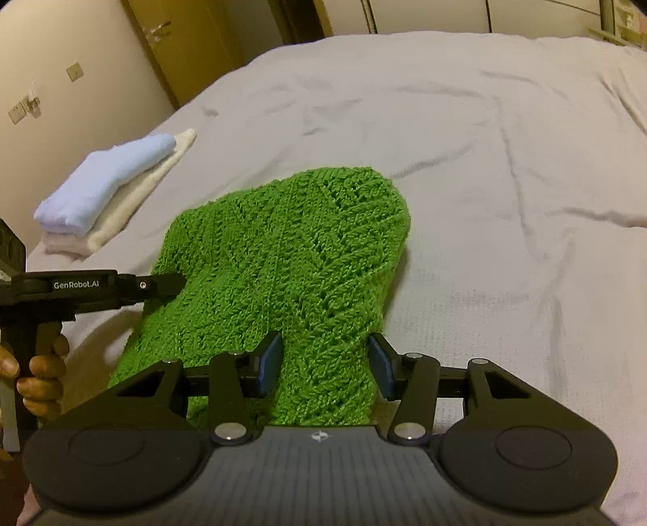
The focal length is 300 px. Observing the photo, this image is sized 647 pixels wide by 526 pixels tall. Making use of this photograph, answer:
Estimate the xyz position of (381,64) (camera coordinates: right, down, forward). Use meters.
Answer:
(0.128, -0.472, 0.546)

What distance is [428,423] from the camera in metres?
0.060

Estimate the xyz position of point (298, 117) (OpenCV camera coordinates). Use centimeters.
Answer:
(-4.2, -26.0, 44.6)

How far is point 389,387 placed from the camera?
9.5 cm

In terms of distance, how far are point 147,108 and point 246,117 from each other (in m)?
1.437

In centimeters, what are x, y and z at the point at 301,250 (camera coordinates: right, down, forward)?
(-1.3, -1.5, 16.9)

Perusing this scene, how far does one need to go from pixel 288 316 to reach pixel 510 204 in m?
0.238

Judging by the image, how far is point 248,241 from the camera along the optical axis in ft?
0.617

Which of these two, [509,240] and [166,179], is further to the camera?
[166,179]

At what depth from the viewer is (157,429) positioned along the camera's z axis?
52 millimetres

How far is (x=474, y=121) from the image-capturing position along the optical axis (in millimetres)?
347

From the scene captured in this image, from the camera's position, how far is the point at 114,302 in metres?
0.179

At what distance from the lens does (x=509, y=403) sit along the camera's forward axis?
0.060 metres

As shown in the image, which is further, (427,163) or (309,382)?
(427,163)

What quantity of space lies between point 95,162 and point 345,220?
570 millimetres

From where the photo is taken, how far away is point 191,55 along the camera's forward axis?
1362mm

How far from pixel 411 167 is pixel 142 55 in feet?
6.216

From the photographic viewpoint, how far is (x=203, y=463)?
0.152 ft

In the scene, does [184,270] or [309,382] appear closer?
[309,382]

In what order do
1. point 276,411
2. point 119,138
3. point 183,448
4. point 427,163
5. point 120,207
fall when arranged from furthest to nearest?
point 119,138 > point 120,207 > point 427,163 > point 276,411 > point 183,448

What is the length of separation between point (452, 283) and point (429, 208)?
0.090 m

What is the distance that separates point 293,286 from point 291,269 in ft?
0.035

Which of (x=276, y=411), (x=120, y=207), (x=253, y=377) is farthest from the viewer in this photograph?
(x=120, y=207)
